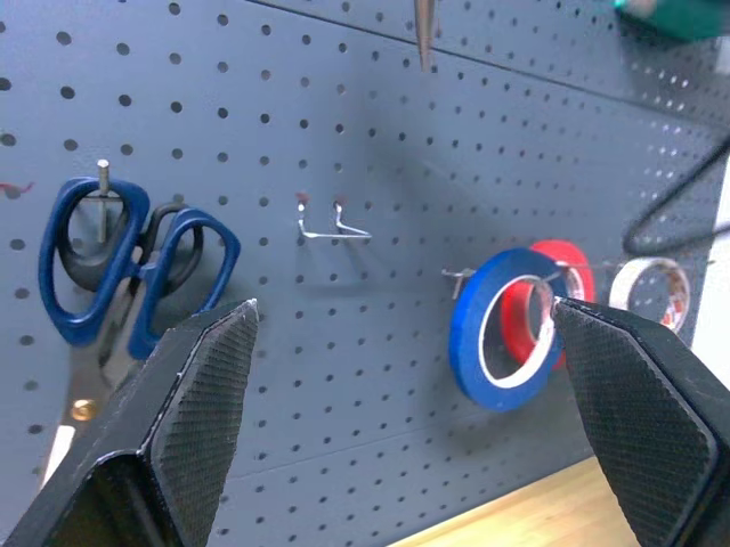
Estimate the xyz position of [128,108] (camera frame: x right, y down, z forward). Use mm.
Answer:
(-124, -89, 236)

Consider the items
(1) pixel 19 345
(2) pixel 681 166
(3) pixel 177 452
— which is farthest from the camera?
(2) pixel 681 166

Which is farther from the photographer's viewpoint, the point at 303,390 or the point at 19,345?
the point at 303,390

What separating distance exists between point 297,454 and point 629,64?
0.476 metres

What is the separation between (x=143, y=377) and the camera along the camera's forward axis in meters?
0.069

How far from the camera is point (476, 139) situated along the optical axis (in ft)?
1.167

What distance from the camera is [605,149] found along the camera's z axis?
1.442ft

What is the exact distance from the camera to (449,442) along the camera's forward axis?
0.412m

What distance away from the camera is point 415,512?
407mm

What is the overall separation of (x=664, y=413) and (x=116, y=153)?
0.259 meters

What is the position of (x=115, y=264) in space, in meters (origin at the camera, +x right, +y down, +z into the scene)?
(-0.116, -0.006, 0.210)

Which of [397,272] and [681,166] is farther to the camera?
[681,166]

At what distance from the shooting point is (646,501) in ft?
0.233

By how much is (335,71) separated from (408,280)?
0.157 metres

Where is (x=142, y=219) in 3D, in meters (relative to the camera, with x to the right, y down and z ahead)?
(-0.106, -0.028, 0.215)

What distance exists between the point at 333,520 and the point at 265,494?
7.1 centimetres

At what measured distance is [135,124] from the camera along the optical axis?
239 millimetres

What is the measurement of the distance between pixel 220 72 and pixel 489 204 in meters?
0.228

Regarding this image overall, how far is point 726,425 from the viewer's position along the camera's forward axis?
0.194 feet

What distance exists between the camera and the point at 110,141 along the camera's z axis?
234mm

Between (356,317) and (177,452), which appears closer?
(177,452)

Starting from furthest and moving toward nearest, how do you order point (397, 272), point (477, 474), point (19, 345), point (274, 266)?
point (477, 474), point (397, 272), point (274, 266), point (19, 345)

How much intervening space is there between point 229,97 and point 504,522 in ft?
1.358
